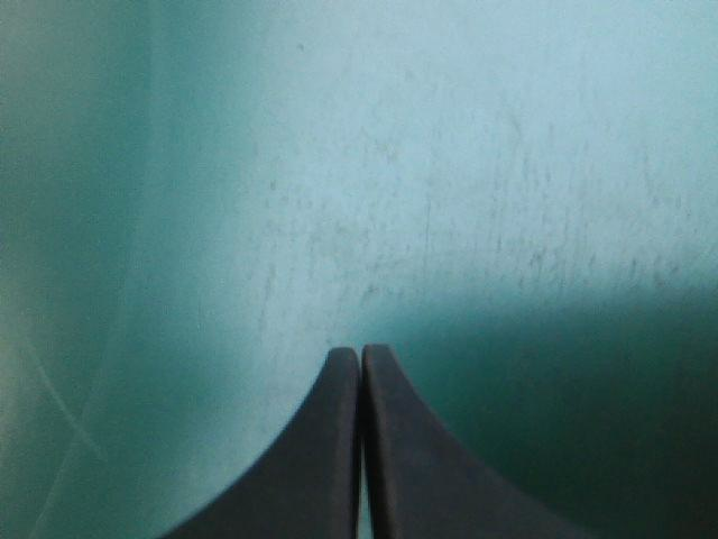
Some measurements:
[INFO] nearer the camera, the surface at (51, 236) or the surface at (570, 93): the surface at (51, 236)
[INFO] measured depth of the surface at (21, 347): 26.1 centimeters
[INFO] Distance (the surface at (570, 93), the surface at (367, 94)): 14.4 centimeters
[INFO] farther from camera (the surface at (40, 480) vs the surface at (614, 210)): the surface at (614, 210)
[INFO] the surface at (517, 193) range from camera: 35.2 centimeters
